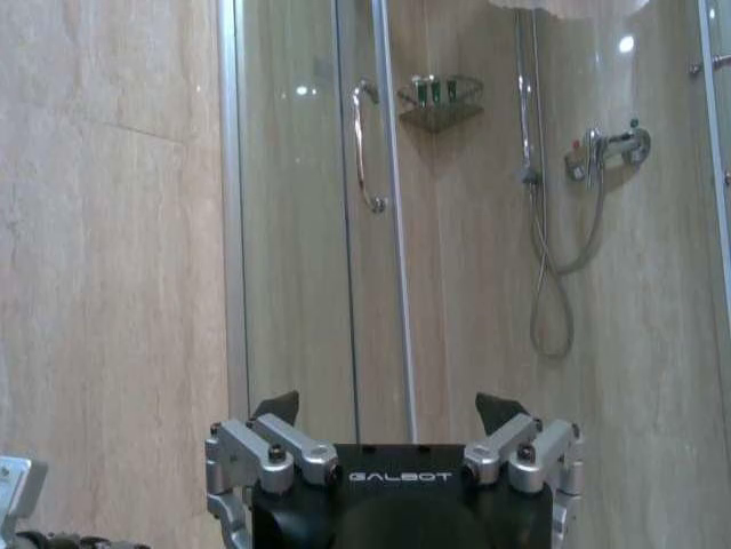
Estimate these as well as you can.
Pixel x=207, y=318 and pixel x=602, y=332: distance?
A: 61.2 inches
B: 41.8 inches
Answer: B
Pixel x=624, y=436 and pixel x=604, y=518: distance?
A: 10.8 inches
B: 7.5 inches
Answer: B
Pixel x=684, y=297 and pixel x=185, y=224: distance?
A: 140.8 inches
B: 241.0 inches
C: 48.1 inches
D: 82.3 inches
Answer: C
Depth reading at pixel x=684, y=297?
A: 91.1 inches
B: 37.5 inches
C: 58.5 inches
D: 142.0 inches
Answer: B
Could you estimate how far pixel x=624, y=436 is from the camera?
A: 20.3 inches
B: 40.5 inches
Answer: B
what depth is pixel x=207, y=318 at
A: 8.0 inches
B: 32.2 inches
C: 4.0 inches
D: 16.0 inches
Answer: B
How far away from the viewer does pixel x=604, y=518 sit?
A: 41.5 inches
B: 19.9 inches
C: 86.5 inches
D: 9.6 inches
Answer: A
